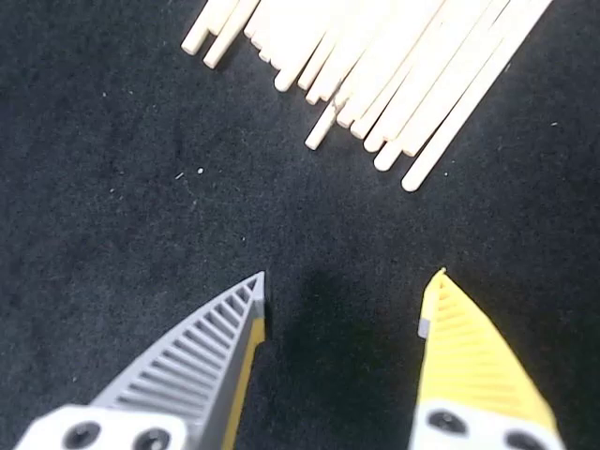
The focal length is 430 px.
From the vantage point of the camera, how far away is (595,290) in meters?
0.134

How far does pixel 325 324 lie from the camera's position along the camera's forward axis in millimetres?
141

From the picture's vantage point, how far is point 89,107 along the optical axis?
0.164 metres

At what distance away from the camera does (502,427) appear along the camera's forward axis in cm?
7.2

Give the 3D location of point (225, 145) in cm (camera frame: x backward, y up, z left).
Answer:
(-15.5, 2.7, 2.3)

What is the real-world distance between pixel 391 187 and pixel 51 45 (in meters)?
0.144

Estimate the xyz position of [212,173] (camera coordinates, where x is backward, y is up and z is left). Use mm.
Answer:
(-154, 17, 28)

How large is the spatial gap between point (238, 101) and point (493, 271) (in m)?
0.106

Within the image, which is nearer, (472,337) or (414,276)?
(472,337)

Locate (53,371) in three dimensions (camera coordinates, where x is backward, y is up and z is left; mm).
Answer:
(-149, -53, 82)

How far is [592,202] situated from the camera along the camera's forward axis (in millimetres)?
139

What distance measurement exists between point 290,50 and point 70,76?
0.087 meters

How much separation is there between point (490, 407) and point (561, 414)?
0.233 feet

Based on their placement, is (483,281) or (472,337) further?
(483,281)

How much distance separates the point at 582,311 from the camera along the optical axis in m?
0.134

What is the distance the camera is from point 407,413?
5.30 inches

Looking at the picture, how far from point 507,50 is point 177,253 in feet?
0.436

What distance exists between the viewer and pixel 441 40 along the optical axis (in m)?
0.147

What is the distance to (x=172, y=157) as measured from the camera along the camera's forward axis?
0.514 feet

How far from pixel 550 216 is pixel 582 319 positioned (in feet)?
0.110
